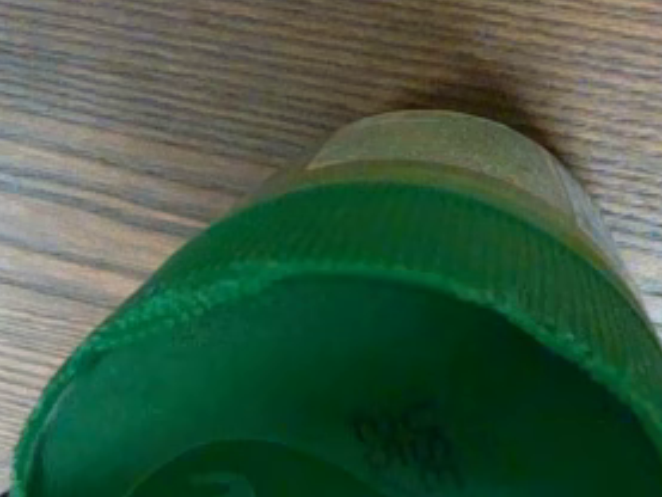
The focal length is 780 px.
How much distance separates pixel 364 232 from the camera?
0.064 metres

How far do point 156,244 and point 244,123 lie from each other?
31 millimetres

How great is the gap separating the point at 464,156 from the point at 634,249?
0.052m

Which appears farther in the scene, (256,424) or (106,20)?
(106,20)

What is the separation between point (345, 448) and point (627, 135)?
78 mm

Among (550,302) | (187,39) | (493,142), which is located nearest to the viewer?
(550,302)

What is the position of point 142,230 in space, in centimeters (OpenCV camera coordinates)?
(-3.8, -0.4, 15.6)

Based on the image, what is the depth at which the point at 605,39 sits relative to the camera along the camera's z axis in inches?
5.08

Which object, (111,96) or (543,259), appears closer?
(543,259)

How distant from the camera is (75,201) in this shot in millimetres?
157

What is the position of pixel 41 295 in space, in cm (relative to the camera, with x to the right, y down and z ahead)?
(-6.1, 1.0, 16.5)

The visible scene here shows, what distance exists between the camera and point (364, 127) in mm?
127

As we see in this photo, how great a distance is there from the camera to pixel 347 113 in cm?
14.1

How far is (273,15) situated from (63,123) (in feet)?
0.156

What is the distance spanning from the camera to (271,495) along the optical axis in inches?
3.47

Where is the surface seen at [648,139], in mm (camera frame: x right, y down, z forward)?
(55, -19, 132)

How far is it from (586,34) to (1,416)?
14.7 centimetres

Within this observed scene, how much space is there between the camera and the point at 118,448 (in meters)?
0.081

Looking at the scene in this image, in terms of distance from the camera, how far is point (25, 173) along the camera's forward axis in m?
0.158

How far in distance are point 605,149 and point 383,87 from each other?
0.041 m

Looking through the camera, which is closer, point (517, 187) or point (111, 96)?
point (517, 187)

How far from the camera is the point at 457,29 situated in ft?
0.437

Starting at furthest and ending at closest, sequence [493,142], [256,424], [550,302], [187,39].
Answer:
1. [187,39]
2. [493,142]
3. [256,424]
4. [550,302]
